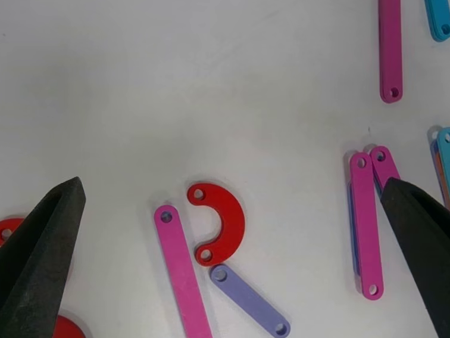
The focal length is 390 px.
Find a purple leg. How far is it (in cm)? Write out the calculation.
Location: (250, 301)
Edge pixels: (212, 267), (287, 335)
Apparent size = √((287 − 212)² + (335 − 267)²) = 101 px
True size ≈ 8.9 cm
Depth = focal length × true size / apparent size = 390 × 8.9 / 101 = 34.4 cm
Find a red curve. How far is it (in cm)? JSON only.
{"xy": [233, 223], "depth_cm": 32.0}
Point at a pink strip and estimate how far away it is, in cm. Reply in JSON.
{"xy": [185, 283], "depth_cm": 30.7}
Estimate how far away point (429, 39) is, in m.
0.36
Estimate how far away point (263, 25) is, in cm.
33.3
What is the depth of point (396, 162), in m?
0.35
